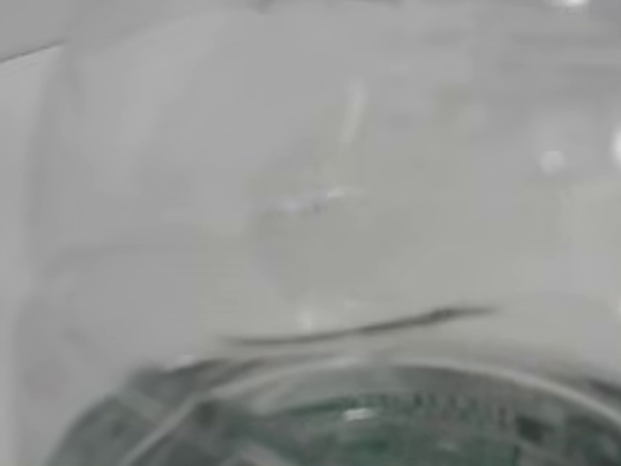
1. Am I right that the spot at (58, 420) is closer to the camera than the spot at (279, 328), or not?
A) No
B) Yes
B
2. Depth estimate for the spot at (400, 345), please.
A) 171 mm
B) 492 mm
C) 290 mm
C
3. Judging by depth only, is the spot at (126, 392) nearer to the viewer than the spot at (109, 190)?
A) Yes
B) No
A
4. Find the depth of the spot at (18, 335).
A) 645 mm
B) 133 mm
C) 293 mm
C
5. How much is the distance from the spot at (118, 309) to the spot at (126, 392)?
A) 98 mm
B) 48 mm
B
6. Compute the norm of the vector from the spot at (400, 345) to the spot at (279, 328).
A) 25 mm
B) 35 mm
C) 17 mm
B
